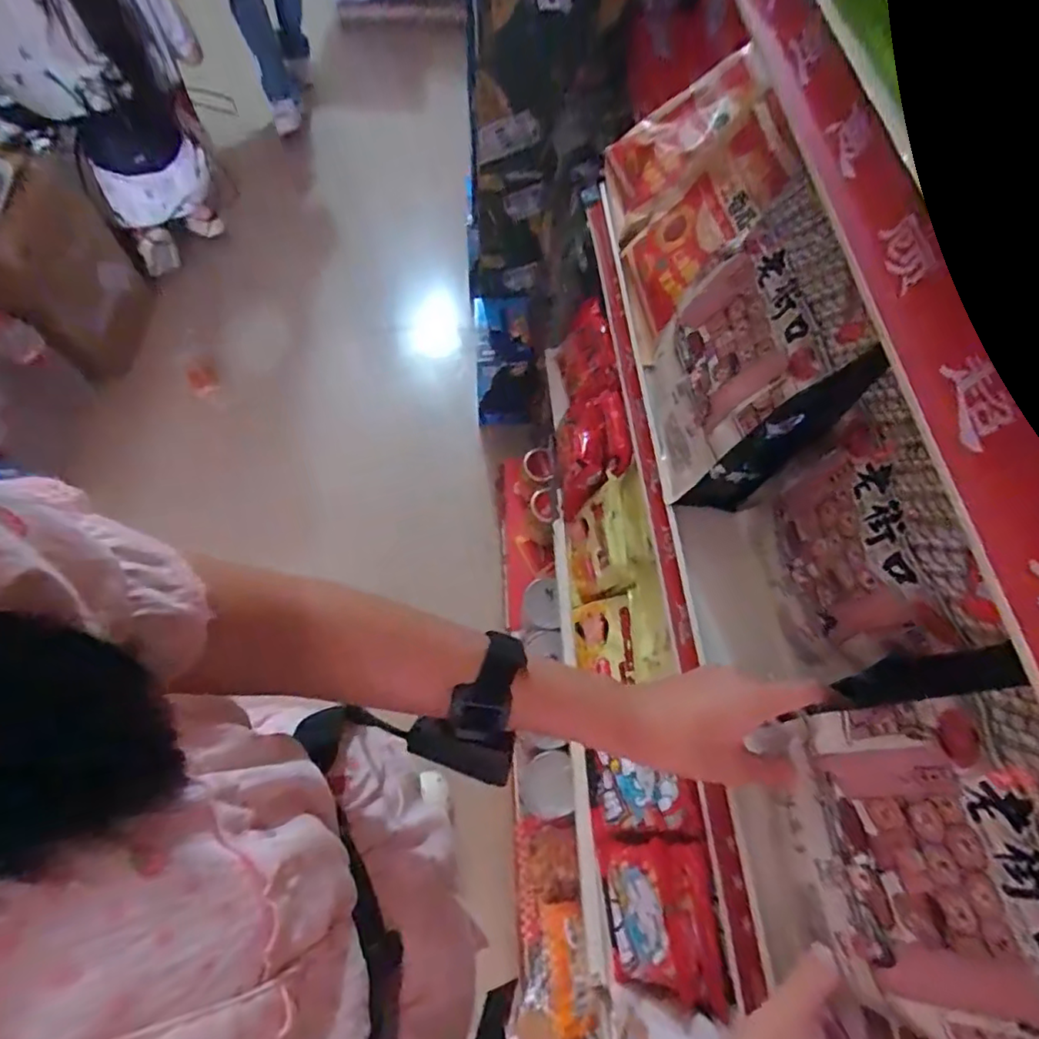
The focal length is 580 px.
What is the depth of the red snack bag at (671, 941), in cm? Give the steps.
Edge pixels: (658, 837), (683, 1007)
Real size ≈ 17.8 cm
Size in the image = √((683 − 658)² + (1007 − 837)²) = 172 px
Depth = focal length × real size ÷ size in the image = 580 × 17.8 ÷ 172 = 60.0 cm
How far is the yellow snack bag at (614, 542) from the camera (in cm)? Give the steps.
Edge pixels: (610, 478), (610, 596)
Real size ≈ 15.9 cm
Size in the image = 596 − 478 = 118 px
Depth = focal length × real size ÷ size in the image = 580 × 15.9 ÷ 118 = 78.2 cm
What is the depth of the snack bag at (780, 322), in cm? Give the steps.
Edge pixels: (807, 179), (676, 503)
Real size ≈ 27.8 cm
Size in the image = √((807 − 676)² + (503 − 179)²) = 349 px
Depth = focal length × real size ÷ size in the image = 580 × 27.8 ÷ 349 = 46.2 cm
